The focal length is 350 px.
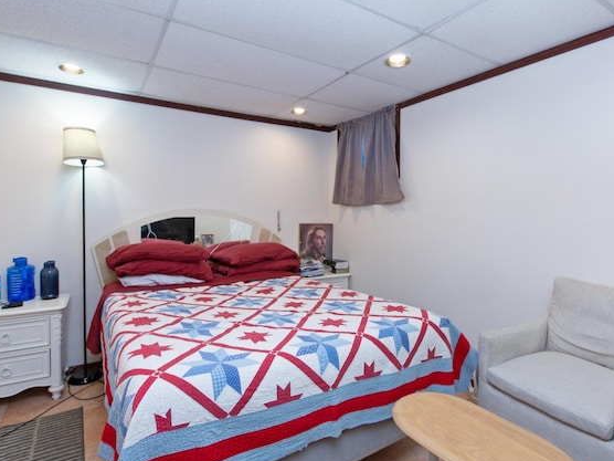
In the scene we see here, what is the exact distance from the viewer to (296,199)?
4.00 metres

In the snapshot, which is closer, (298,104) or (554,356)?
(554,356)

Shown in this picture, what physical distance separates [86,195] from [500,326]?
339 cm

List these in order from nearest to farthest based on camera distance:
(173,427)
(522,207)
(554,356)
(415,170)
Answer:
(173,427) < (554,356) < (522,207) < (415,170)

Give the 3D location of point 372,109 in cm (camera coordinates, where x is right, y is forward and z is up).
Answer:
(64, 349, 118)

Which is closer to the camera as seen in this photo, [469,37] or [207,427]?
[207,427]

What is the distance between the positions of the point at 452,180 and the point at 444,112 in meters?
0.57

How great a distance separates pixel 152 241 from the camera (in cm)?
296

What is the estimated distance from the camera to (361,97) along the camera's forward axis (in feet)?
10.3

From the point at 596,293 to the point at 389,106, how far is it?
2195mm

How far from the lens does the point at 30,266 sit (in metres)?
2.53

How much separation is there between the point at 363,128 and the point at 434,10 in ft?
5.99

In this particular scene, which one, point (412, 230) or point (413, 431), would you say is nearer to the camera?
point (413, 431)

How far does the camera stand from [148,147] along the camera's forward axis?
3106 millimetres

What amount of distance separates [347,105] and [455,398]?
2638mm

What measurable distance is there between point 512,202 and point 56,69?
133 inches

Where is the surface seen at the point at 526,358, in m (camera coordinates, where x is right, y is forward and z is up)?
(1.27, 2.11, -0.75)

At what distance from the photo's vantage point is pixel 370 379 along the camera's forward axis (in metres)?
1.66

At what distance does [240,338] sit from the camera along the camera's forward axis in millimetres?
1624

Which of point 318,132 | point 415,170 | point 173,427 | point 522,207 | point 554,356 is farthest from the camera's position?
point 318,132

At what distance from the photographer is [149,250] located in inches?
107

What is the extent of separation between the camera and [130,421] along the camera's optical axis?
1115 millimetres

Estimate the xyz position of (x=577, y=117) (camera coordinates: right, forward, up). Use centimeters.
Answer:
(165, 224, 69)
